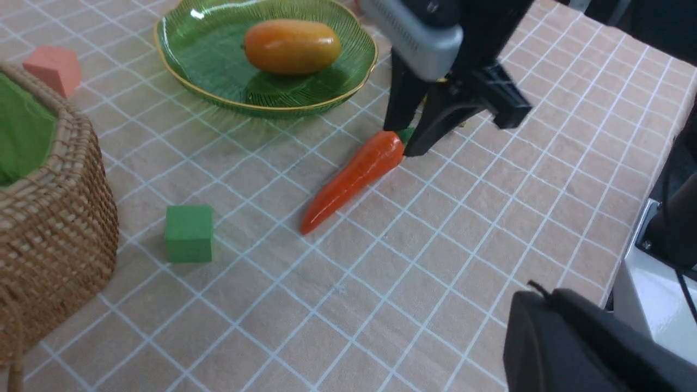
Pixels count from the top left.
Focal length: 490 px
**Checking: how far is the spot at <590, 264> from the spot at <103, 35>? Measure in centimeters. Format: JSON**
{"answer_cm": 59.6}

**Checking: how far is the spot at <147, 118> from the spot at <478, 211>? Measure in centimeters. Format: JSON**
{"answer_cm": 35.3}

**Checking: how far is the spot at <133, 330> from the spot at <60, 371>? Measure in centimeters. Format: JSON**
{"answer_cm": 5.2}

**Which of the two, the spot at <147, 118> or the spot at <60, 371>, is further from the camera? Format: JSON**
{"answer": "spot at <147, 118>"}

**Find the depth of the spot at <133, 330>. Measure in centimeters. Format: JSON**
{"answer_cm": 36.7}

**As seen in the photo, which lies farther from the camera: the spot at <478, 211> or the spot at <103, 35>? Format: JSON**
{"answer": "spot at <103, 35>"}

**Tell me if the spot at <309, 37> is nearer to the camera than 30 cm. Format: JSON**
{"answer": false}

